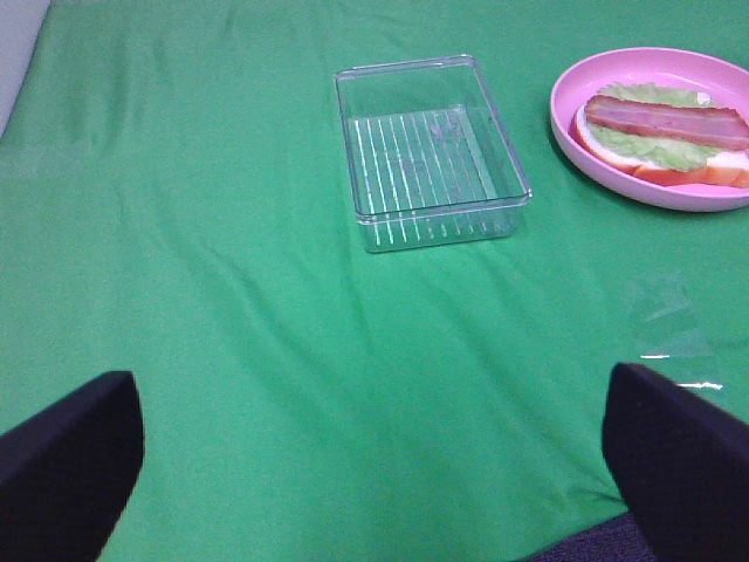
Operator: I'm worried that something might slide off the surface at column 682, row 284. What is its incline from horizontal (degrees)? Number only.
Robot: 0
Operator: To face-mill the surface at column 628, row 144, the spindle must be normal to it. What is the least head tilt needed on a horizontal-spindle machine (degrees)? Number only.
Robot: 88
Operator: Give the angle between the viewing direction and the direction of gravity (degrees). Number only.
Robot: 36
